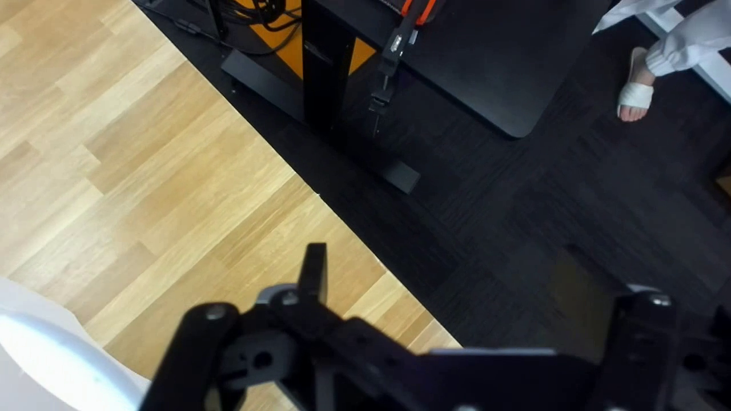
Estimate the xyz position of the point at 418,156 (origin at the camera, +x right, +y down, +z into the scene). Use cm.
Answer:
(15.7, -15.2, 124.0)

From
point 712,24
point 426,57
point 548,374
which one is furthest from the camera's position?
point 712,24

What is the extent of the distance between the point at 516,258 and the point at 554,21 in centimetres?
86.2

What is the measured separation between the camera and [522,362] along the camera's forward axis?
0.09 m

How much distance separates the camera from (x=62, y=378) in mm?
187

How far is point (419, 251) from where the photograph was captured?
1202 mm

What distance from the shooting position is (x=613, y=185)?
4.279ft

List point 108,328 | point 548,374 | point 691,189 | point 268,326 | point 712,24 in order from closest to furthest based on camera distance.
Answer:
1. point 548,374
2. point 268,326
3. point 108,328
4. point 712,24
5. point 691,189

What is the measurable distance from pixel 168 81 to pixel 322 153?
0.78 m

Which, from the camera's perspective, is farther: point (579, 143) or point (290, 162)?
point (579, 143)

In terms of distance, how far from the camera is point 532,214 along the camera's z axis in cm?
125.9

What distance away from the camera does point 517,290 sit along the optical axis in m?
1.22

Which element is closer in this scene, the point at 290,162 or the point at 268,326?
the point at 268,326

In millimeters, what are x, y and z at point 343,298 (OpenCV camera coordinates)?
(-21, 90, 413)

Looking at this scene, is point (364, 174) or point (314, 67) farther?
point (364, 174)

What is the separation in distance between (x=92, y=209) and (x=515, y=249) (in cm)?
110.0

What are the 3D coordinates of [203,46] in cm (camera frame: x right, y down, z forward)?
(-45.6, -45.5, 118.4)

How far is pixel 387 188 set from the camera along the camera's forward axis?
3.984 ft

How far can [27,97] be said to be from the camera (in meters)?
0.41

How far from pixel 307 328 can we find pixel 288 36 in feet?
4.02

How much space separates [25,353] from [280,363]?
14.8 centimetres

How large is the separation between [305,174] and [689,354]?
1.12m

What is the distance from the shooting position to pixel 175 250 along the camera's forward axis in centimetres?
40.3
